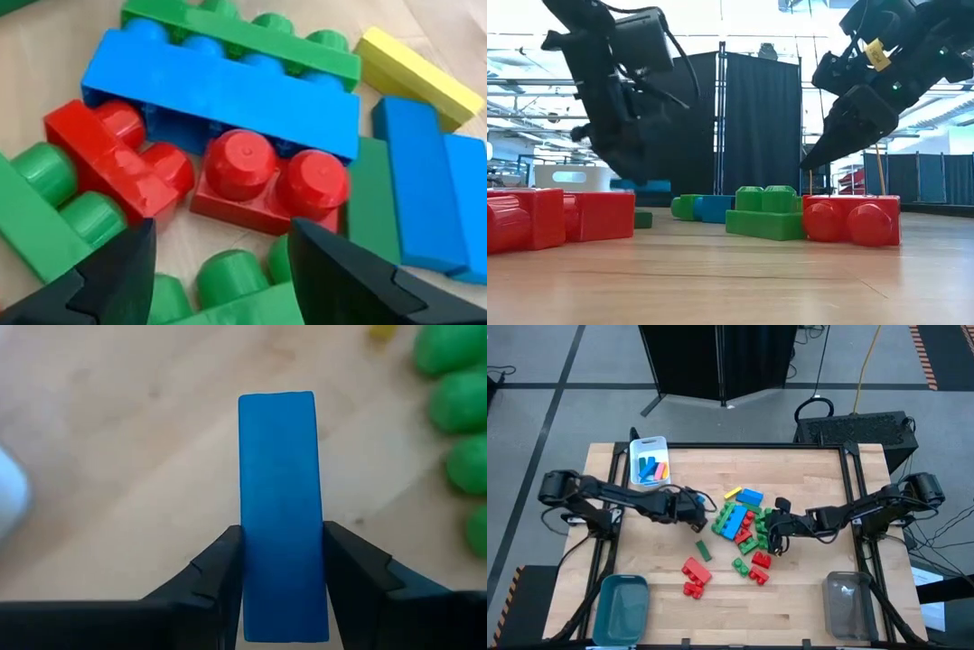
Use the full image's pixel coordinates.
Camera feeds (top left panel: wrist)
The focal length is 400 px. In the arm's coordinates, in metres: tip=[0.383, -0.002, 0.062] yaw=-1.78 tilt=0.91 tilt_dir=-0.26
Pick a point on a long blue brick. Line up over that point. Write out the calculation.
Long blue brick: pixel (221, 87)
Spot straight below the gripper: (206, 282)
Error right in the image ~ 0.006 m
Error up in the image ~ 0.085 m
Image right, in the arm's axes = (cos(yaw), sin(yaw)) = (cos(-1.78), sin(-1.78)) = (-0.208, -0.978)
Image up, in the arm's axes = (-sin(yaw), cos(yaw)) = (0.978, -0.208)
Move = error right * image right + error up * image up = 0.006 * (-0.208, -0.978) + 0.085 * (0.978, -0.208) = (0.082, -0.024) m
Goal = tip + move = (0.383, -0.002) + (0.082, -0.024) = (0.465, -0.026) m
Length of the move = sqrt(0.082**2 + (-0.024)**2) = 0.085 m
Lined up before moving (within 0.02 m)? 0.085 >= 0.02, so no
